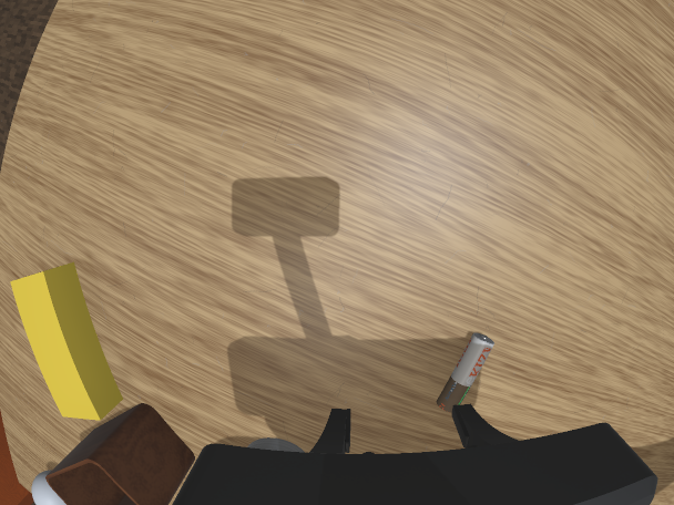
Q1. Is the bin seen at 126,460 located at the right of the gripper, in this picture? (yes/no)
A1. No.

Q2. After a 0.01 m push forward along its pointing axis, is the end effector still shy of the block seen at 65,342? (yes/no)
A2. Yes.

Q3. fingertips—the ball seen at 44,491 distance? Roughly is fine.
A3. 0.38 m.

Q4. gripper to the spot at 75,88 move?? left right up down fwd back
Roughly is fine.
A4. 0.22 m left; 0.18 m up; 0.06 m forward.

Q5. Is the battery seen at 465,371 less than 0.02 m from where the fingers end? (yes/no)
A5. No.

